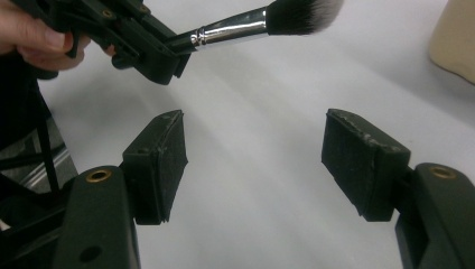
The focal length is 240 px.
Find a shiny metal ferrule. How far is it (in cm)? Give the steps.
Position in the image: (240, 28)
Endpoints: (226, 19), (233, 41)
Apparent size = √((233 - 226)² + (41 - 19)²) = 23 px
Actual size ≈ 1.2 cm
Distance from the camera = focal length × actual size / apparent size = 240 × 1.2 / 23 = 12.5 cm
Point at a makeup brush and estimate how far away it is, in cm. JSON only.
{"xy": [290, 17], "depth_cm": 11.4}
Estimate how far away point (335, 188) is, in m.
0.181
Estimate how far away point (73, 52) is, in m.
0.152
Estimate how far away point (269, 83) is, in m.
0.240
